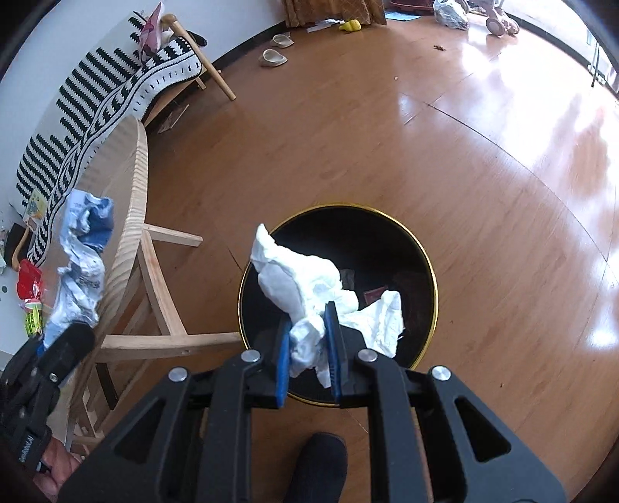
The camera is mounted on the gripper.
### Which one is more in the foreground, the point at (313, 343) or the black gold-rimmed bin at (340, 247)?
point at (313, 343)

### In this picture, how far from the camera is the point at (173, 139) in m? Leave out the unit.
1.104

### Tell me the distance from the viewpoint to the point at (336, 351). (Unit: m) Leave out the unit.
0.079

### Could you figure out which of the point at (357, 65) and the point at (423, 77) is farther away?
point at (357, 65)

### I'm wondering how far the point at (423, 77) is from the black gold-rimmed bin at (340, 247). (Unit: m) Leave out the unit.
0.851

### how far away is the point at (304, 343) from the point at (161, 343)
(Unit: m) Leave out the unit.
0.337

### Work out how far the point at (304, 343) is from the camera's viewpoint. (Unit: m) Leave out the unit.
0.094

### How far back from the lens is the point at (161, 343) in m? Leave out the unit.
0.307

